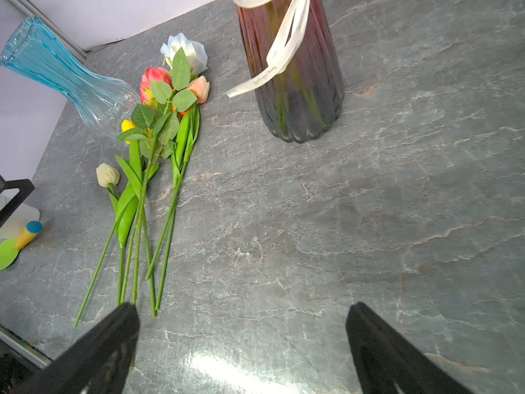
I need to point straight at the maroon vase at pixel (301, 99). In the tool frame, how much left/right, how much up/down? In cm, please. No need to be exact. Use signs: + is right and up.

6, 7

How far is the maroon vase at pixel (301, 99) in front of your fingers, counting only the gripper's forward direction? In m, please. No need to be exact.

0.18

